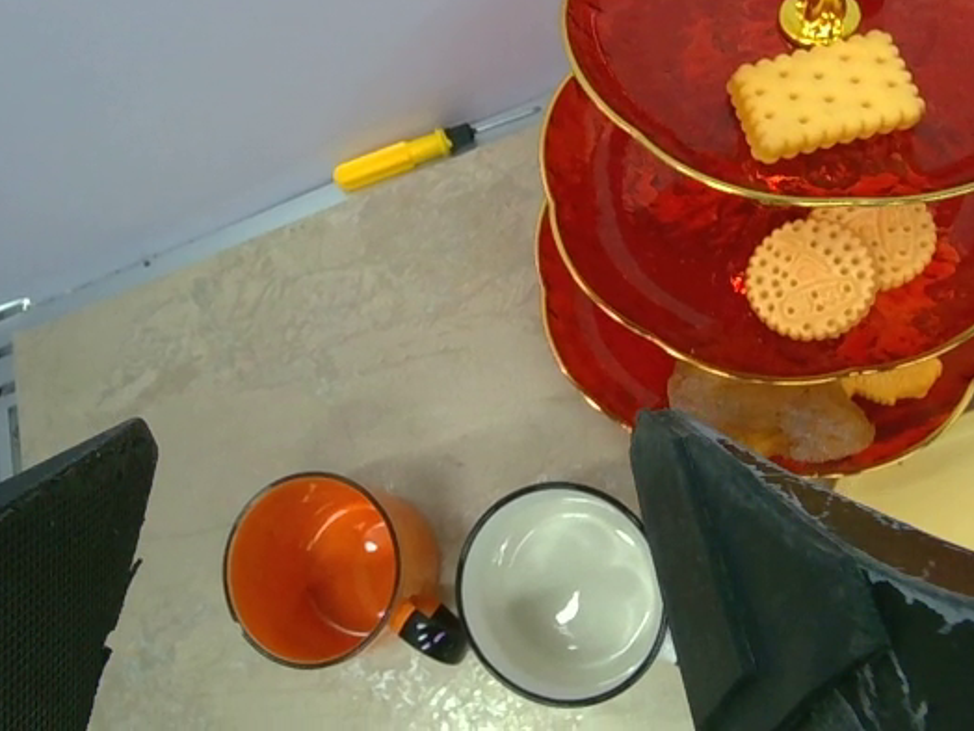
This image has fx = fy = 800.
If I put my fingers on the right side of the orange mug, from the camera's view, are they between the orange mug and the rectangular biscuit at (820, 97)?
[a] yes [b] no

[a] yes

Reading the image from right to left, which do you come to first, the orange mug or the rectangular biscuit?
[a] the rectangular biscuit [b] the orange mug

[a] the rectangular biscuit

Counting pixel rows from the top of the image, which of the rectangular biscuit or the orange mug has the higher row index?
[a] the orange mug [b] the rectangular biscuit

[a] the orange mug

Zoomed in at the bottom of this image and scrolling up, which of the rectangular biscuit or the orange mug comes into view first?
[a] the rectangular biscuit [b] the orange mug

[b] the orange mug

